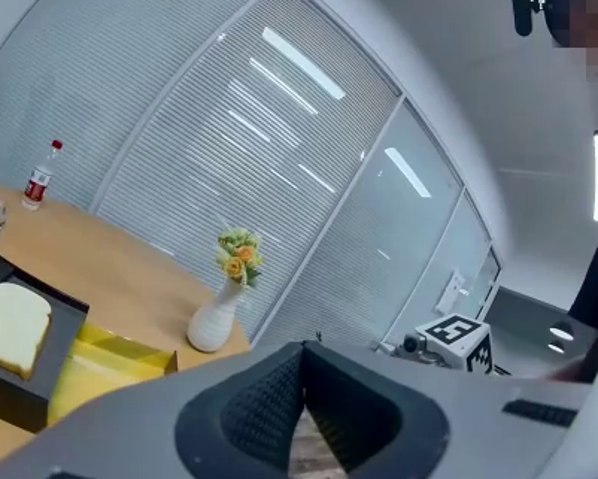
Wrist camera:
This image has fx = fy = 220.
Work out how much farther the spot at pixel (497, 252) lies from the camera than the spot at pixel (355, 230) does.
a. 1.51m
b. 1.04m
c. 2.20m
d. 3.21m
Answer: b
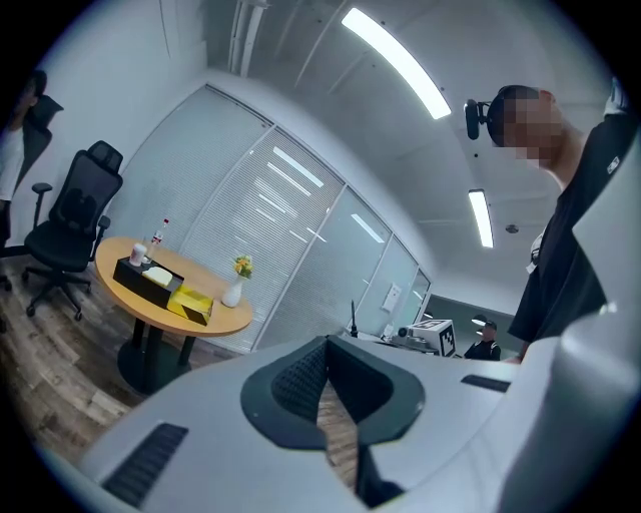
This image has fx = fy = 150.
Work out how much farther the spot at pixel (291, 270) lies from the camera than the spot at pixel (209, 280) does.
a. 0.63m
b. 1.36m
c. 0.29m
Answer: a
